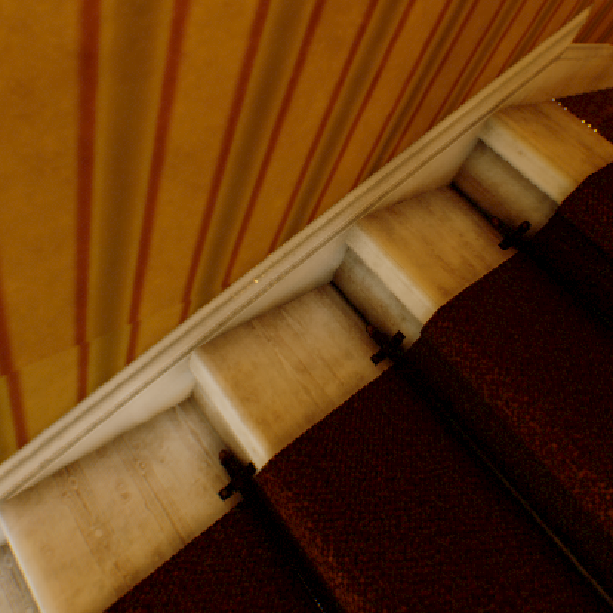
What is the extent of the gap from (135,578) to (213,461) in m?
0.23

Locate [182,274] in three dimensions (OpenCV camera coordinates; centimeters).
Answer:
(-18, -5, 74)

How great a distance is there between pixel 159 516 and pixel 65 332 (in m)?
0.49

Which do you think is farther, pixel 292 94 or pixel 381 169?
pixel 381 169

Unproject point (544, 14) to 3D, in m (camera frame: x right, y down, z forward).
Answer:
(0.46, -0.56, 0.80)

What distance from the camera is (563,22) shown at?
0.88m

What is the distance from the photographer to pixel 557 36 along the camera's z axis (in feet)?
2.98

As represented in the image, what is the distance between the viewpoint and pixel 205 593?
945 millimetres

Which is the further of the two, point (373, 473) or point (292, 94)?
point (373, 473)

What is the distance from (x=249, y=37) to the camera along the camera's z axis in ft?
1.50

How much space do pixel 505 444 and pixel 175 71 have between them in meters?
0.88

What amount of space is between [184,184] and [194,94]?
13 cm

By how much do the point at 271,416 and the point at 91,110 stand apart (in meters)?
0.64

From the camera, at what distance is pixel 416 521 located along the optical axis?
0.88 metres

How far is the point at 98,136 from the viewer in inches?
17.8

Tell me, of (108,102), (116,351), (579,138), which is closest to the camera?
(108,102)

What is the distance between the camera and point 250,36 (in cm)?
46

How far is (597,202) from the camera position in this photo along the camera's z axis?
90 cm

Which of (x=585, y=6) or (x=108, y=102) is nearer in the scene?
(x=108, y=102)

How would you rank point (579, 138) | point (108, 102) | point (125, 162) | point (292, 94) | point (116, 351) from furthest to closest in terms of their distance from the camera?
point (579, 138) > point (116, 351) > point (292, 94) > point (125, 162) > point (108, 102)

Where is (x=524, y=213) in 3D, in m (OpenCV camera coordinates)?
(0.53, -0.22, 1.07)

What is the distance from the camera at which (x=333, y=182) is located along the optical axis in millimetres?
808

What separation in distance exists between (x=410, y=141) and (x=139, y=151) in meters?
0.55
